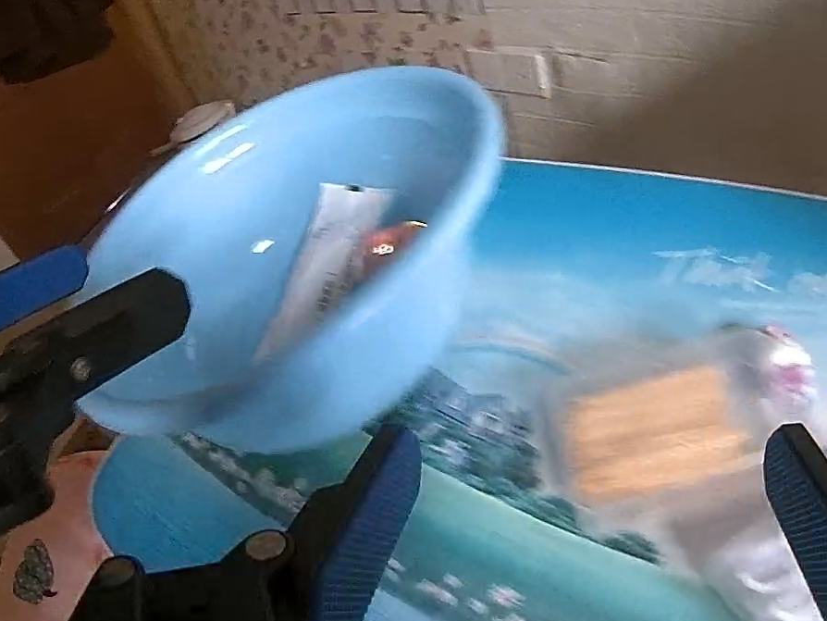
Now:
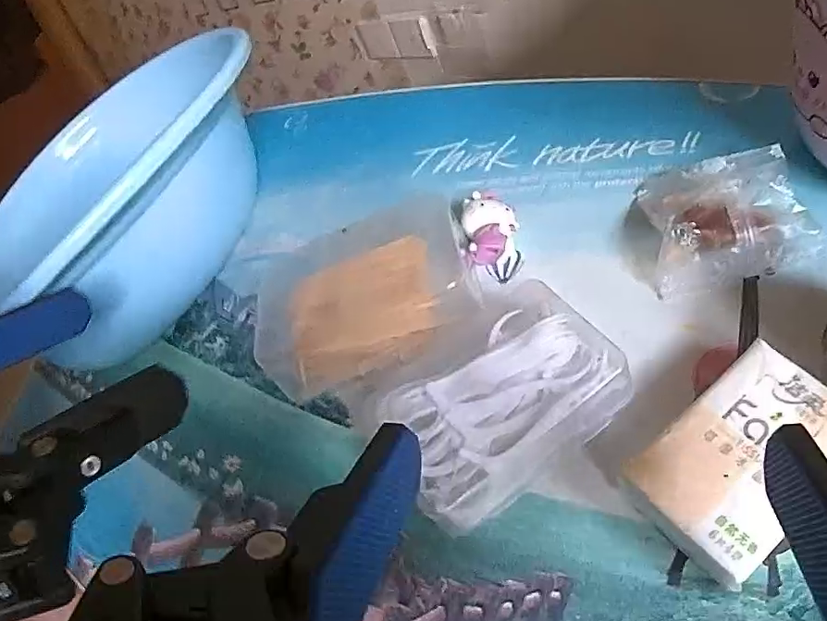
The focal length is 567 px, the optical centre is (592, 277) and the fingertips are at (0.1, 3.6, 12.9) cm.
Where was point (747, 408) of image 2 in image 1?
out of view
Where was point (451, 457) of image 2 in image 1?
[813, 605]
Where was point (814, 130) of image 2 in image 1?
out of view
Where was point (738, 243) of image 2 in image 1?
out of view
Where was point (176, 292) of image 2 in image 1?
[392, 379]
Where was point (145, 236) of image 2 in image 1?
[388, 319]
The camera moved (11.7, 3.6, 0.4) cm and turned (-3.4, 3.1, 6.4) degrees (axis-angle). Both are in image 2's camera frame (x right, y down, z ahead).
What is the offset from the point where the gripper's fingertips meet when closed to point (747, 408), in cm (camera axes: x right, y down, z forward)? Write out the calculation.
In image 1: out of view, so can't triangulate
Depth ≈ 15.4 cm
Right of the camera ≈ 4.4 cm
Down from the camera ≈ 3.7 cm
From the fingertips = (right, down, depth) − fingertips = (4.4, 3.7, 15.4) − (0.1, 3.6, 12.9) = (4.3, 0.1, 2.5) cm
Would closing now pinch that exact spot? no
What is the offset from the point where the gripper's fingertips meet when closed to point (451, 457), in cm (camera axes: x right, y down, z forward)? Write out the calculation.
In image 1: (813, 605)
Lens distortion: too large to triangulate
Depth ≈ 16.0 cm
Right of the camera ≈ -4.2 cm
Down from the camera ≈ 5.4 cm
From the fingertips = (right, down, depth) − fingertips = (-4.2, 5.4, 16.0) − (0.1, 3.6, 12.9) = (-4.3, 1.8, 3.1) cm
Would closing now pinch that exact spot? no
